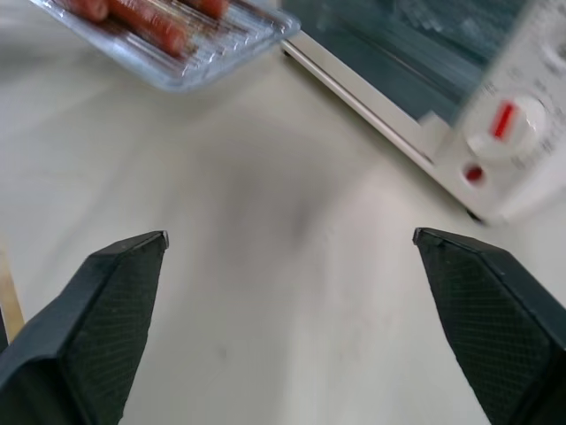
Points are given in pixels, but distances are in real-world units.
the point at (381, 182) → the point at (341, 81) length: 98 mm
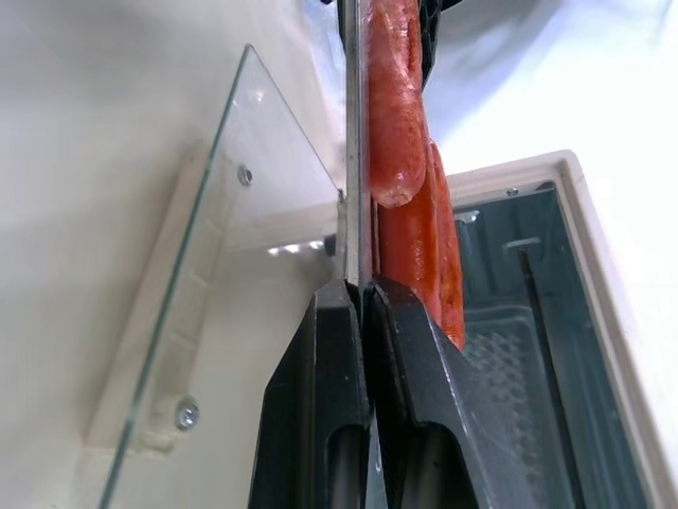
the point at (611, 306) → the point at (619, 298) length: 6 mm
